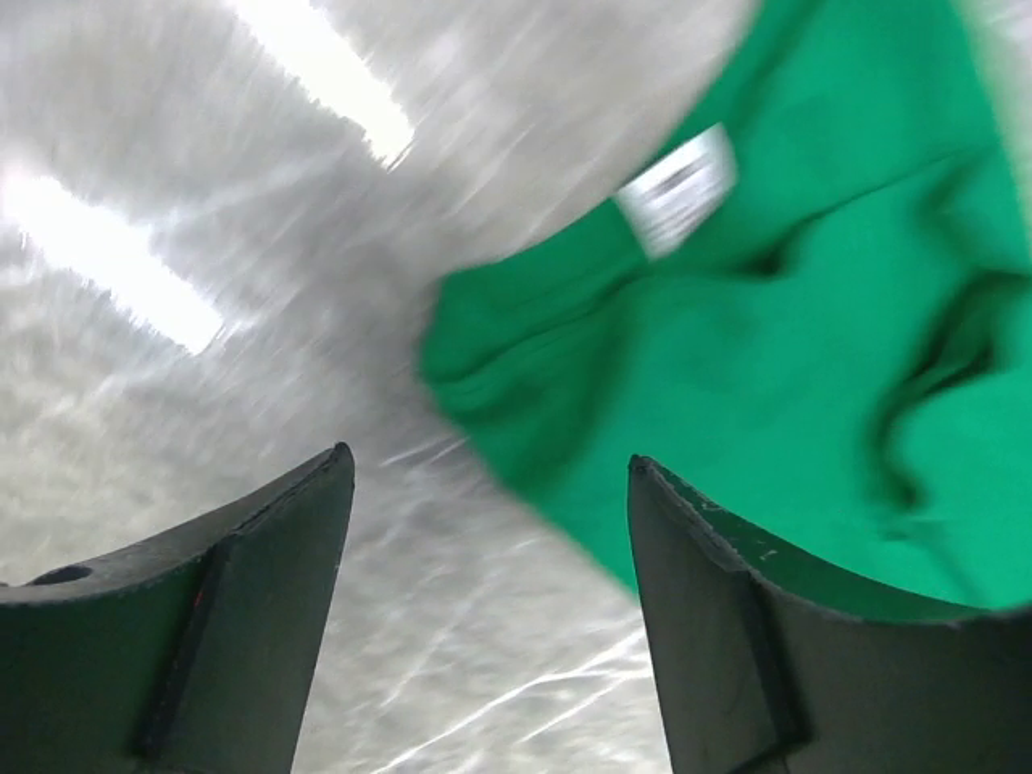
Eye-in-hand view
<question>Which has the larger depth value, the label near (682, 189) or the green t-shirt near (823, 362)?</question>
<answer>It's the green t-shirt.</answer>
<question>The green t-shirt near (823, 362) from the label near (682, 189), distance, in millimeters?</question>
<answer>That's roughly 102 millimeters.</answer>
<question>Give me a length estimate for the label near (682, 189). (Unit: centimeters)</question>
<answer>Maybe 4.2 centimeters.</answer>
